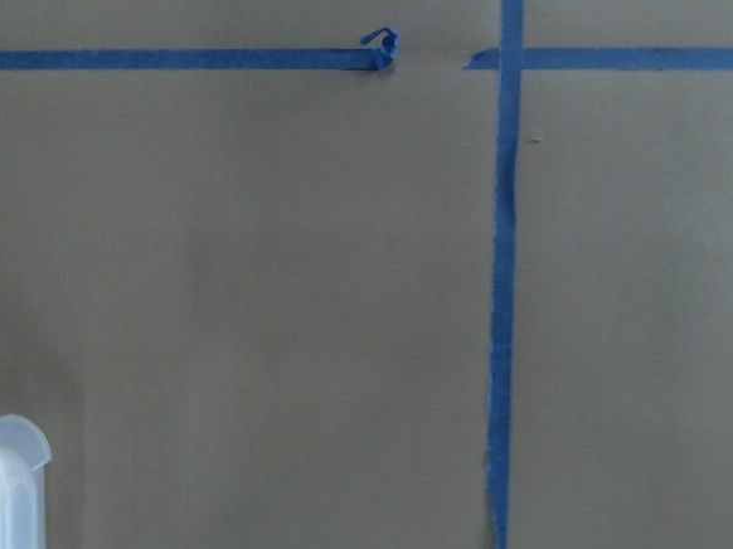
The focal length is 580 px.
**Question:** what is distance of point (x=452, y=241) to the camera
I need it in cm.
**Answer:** 26.5 cm

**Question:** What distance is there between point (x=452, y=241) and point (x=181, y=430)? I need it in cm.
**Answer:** 15.6 cm

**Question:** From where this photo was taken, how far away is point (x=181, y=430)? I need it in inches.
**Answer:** 11.0 in

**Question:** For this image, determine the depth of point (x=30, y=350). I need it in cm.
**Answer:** 29.1 cm

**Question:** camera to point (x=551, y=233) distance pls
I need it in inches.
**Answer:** 10.2 in

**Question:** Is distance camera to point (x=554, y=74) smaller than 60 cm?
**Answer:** yes

